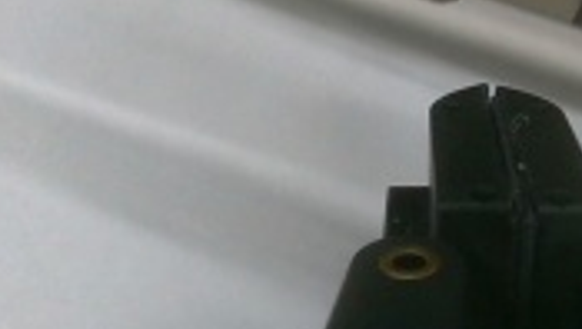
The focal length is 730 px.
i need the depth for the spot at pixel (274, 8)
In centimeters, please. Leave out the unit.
19.7
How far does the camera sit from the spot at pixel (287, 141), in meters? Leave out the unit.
0.181
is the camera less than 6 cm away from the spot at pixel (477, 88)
Nope
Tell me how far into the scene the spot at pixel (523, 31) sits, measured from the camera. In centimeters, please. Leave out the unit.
18.9
